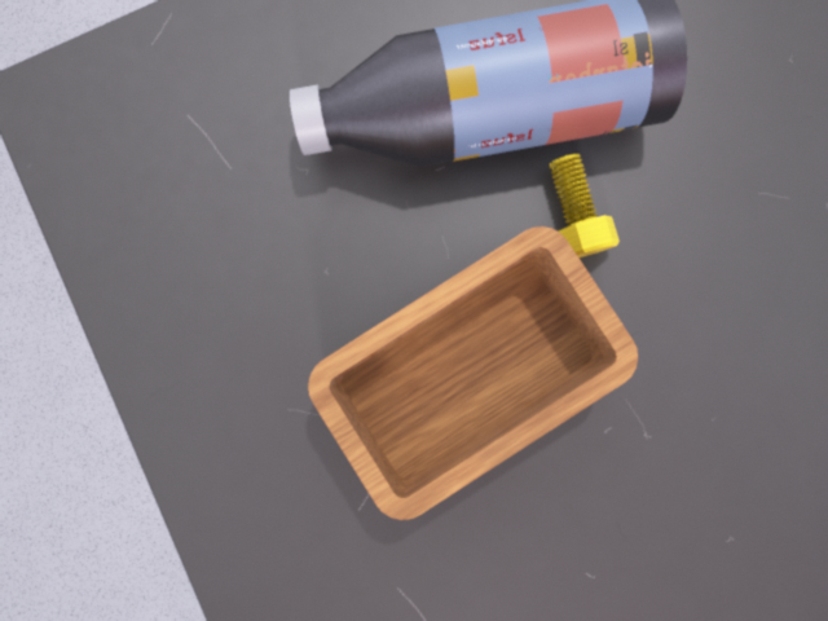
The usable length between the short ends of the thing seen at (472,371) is 4.4 inches.
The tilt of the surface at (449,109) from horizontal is 32°.
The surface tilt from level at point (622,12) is 24°.
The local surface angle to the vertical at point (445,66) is 87°.
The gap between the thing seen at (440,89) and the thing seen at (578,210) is 0.3 inches.
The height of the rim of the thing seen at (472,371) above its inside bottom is 1.6 inches.
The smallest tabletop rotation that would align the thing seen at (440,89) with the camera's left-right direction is 10°.
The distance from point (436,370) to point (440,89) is 5.1 inches.
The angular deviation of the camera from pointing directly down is 4°.
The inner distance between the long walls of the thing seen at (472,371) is 2.3 inches.
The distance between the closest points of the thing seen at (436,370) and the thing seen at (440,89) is 1.6 inches.
